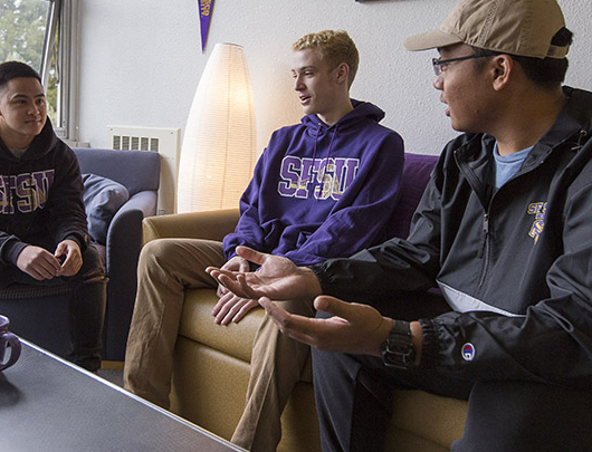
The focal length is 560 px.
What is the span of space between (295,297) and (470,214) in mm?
456

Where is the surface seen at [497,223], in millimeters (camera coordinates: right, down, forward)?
(429, -6, 1209)

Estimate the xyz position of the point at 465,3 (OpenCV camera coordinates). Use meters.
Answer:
(0.37, -0.48, 1.20)

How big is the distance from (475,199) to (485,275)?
18cm

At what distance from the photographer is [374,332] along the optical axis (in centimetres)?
102

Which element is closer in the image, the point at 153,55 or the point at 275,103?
the point at 275,103

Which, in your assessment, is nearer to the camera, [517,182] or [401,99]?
[517,182]

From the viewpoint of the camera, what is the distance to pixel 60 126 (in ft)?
11.7

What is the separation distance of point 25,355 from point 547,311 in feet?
3.32

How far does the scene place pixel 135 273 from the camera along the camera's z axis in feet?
6.96

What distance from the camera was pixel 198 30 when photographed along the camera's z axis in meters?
2.92

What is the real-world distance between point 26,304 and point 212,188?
912 millimetres

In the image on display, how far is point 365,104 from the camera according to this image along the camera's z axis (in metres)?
1.95

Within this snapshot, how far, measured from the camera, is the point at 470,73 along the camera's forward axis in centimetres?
121

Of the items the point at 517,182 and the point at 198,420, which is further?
the point at 198,420

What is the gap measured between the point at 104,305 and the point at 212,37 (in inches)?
61.3

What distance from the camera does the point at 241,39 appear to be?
273 cm

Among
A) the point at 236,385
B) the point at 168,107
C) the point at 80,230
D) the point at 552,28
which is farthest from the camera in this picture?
the point at 168,107

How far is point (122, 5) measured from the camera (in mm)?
3245

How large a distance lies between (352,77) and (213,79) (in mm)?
727

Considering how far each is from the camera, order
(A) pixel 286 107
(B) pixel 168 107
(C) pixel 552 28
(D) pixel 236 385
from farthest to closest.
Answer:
(B) pixel 168 107, (A) pixel 286 107, (D) pixel 236 385, (C) pixel 552 28

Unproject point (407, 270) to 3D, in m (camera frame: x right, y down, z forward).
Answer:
(0.27, 0.11, 1.39)

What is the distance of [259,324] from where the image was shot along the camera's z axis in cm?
153
